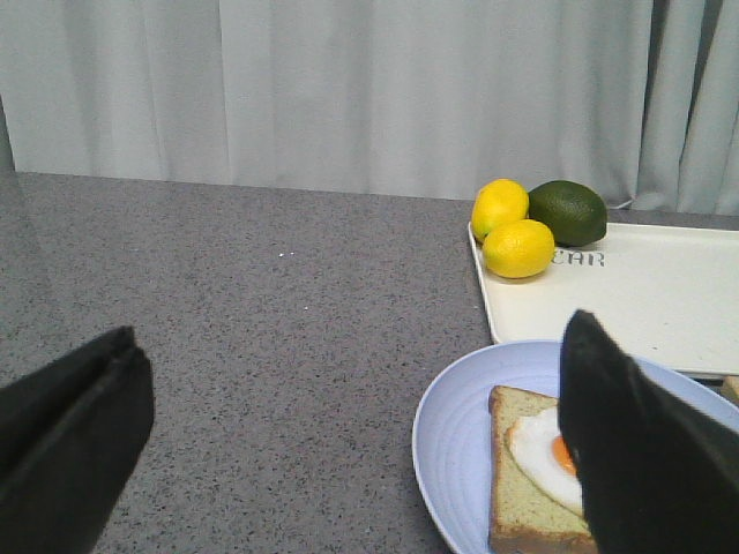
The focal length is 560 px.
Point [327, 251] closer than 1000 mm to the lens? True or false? true
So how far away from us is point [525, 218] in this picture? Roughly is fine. 602 mm or so.
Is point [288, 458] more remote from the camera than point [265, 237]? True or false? false
